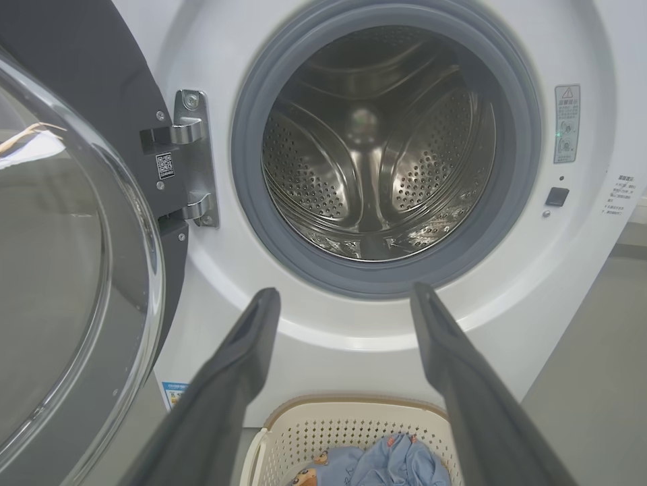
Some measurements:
What is the true 3D distance from pixel 258,126 to pixel 199,86 (inches)? Just the number. -> 2.4
What is the true 3D distance from pixel 55,97 to pixel 316,339 (inches)? Just the number. -> 14.5
What is the true 3D distance from pixel 551,94 to pixel 174,238 (inches)? Just the number. -> 15.1
Please identify which of pixel 101,320 and pixel 258,126 is nearest the camera. -> pixel 101,320
Looking at this photo, what's the depth of pixel 551,94 (inches)? Just the number. -> 11.7
